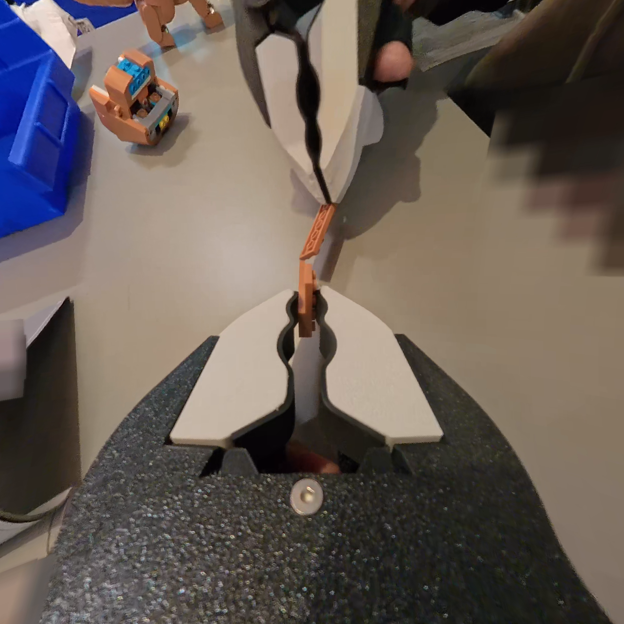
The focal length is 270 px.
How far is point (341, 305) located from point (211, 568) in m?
0.086

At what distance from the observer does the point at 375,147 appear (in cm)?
21.9

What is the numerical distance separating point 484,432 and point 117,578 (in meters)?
0.075

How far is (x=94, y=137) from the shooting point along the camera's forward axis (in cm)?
30.3

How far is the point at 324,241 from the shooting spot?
0.626 feet

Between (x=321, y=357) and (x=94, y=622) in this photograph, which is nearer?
(x=94, y=622)

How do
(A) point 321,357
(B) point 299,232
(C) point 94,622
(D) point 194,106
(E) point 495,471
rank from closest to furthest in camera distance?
(C) point 94,622 → (E) point 495,471 → (A) point 321,357 → (B) point 299,232 → (D) point 194,106

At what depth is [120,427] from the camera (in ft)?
0.215

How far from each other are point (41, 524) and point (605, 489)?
26.3 centimetres

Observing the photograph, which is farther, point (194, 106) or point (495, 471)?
point (194, 106)

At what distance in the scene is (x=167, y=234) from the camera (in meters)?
0.222

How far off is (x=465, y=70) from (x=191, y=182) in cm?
25.7

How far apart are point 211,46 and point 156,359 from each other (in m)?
0.402

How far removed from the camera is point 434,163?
0.659ft

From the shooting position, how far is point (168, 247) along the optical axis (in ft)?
0.707

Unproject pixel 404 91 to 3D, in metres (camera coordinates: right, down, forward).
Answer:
(0.081, -0.194, 0.239)

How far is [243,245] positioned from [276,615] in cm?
19.4

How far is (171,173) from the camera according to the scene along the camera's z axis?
25.3 cm

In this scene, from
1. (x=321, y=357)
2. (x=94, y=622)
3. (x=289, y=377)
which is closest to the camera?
(x=94, y=622)

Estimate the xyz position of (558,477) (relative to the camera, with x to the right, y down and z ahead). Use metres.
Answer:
(0.106, 0.071, 0.119)

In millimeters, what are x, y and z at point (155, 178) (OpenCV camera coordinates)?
(-147, -126, 254)

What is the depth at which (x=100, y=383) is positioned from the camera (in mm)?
177
